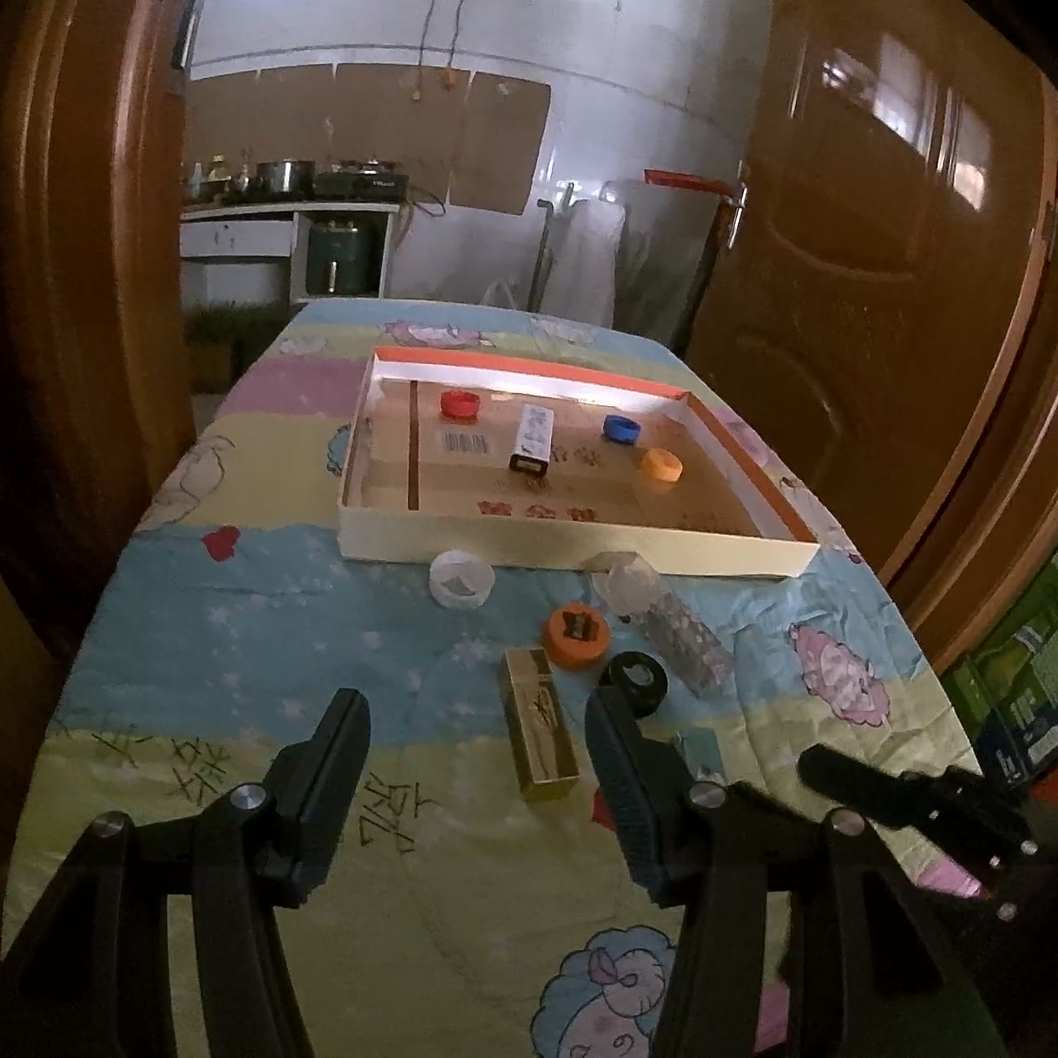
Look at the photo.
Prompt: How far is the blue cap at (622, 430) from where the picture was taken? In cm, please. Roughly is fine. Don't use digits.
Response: thirty-seven centimetres

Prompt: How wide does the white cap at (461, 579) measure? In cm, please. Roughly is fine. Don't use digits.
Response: three centimetres

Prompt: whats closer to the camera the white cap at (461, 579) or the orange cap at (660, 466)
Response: the white cap

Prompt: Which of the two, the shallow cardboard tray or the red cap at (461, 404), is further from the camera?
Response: the red cap

